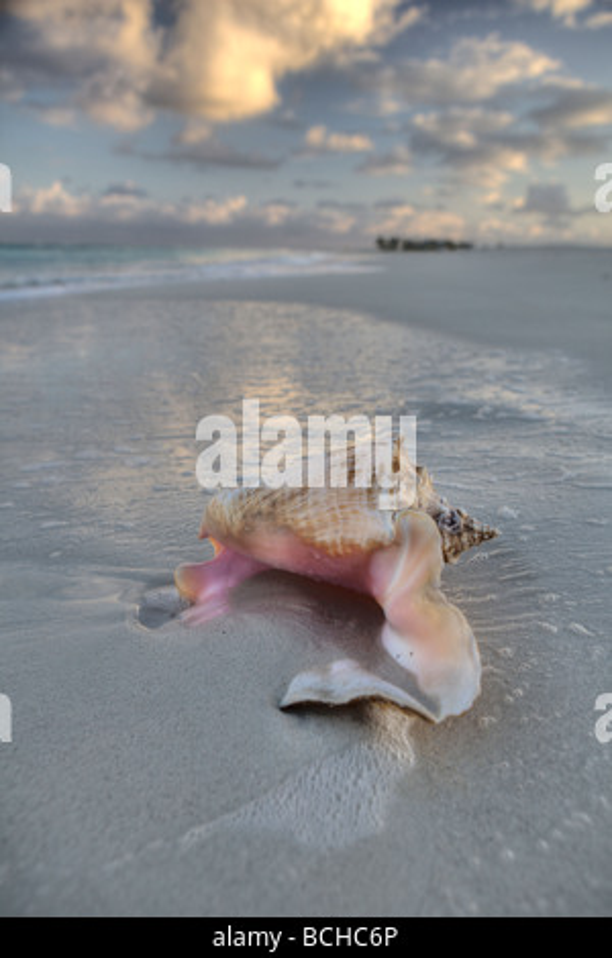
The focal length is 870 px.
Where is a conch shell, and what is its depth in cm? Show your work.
Position in the image: (360, 567)
Edges: (213, 502), (478, 657)
Span in pixels = sqrt((478 - 213)^2 + (657 - 502)^2) = 307 px
Real span: about 18.5 cm
Depth = focal length * real span / span in pixels = 870 * 18.5 / 307 = 52.4 cm
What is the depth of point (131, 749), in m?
0.449
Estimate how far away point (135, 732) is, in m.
0.459
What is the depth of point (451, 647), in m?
0.470
